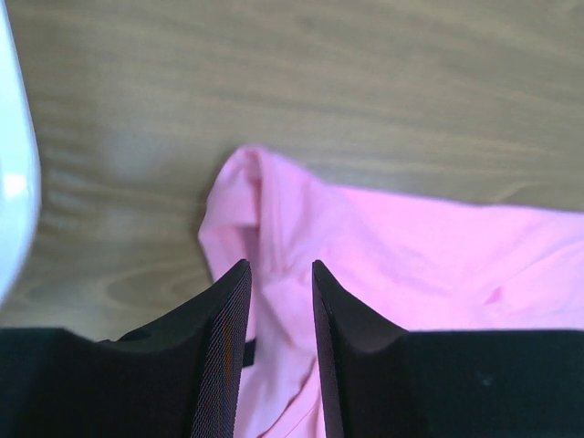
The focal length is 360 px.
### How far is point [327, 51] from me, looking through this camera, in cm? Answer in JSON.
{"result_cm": 22.8}

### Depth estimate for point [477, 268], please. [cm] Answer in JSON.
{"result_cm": 28.3}

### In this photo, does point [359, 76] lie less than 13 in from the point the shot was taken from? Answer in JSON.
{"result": true}

